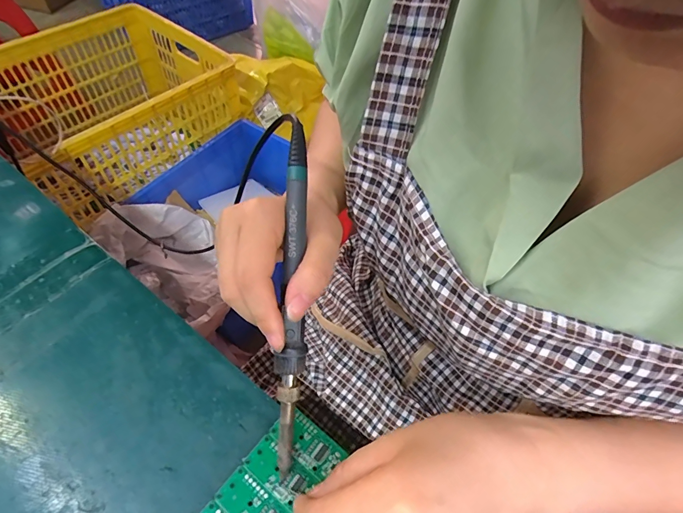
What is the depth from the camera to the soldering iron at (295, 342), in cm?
21.9
